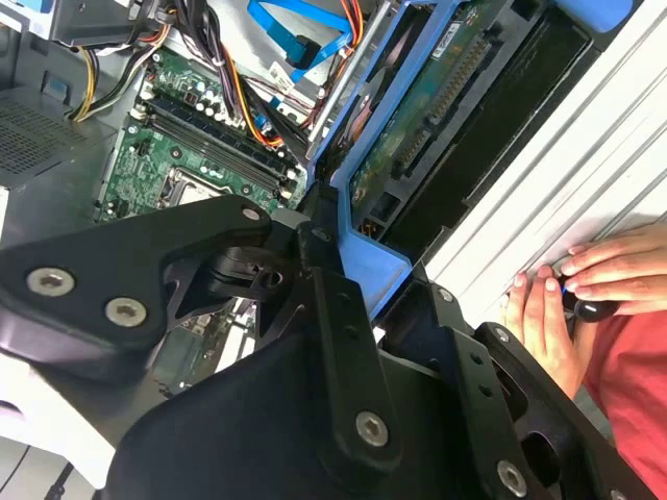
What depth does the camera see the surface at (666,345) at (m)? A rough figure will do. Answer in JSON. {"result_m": 0.58}
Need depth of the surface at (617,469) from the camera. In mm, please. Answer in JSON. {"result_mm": 85}
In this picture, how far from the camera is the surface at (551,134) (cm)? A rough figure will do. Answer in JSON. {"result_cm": 40}
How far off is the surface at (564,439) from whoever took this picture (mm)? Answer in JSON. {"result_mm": 93}
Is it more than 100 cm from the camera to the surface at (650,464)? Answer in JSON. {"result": false}
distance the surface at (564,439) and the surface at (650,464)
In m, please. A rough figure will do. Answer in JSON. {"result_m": 0.61}
